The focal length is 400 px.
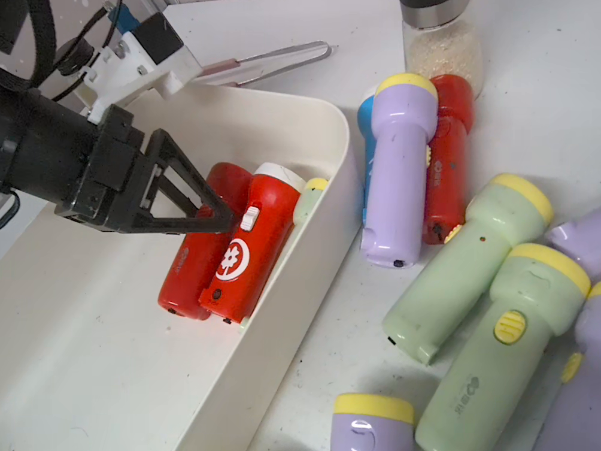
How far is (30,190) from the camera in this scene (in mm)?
259

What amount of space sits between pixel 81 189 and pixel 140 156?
0.038 m

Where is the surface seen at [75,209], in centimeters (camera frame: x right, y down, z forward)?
(-12.7, -0.8, 24.6)

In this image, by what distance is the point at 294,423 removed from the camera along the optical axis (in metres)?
0.258

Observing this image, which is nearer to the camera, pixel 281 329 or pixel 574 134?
pixel 281 329

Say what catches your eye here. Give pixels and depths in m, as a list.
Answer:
- red flashlight (446,170): 0.275 m

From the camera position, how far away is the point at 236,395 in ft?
0.737

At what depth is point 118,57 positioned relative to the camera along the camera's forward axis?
29.0cm

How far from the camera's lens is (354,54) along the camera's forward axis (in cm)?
44.4

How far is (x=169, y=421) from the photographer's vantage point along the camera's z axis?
0.294 m

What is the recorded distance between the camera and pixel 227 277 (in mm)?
300

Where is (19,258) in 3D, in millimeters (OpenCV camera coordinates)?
(-230, 27, 356)

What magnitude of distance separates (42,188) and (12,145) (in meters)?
0.027

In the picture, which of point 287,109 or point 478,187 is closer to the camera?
point 478,187

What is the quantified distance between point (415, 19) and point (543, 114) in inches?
4.81

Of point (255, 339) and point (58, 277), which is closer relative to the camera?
point (255, 339)

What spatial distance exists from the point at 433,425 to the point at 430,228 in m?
0.119

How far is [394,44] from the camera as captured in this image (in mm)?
427
